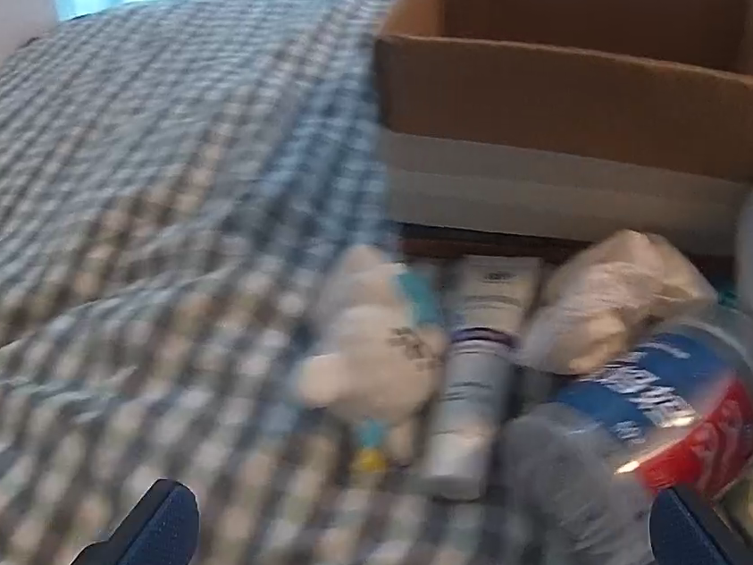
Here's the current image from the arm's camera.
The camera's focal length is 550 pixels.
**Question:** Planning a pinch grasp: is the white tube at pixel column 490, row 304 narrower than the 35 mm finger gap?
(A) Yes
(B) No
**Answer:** (A)

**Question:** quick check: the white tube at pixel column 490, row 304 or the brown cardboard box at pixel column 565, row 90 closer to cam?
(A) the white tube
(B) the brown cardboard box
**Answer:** (B)

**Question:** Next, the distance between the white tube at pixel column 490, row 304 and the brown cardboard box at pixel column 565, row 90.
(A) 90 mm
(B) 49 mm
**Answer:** (A)

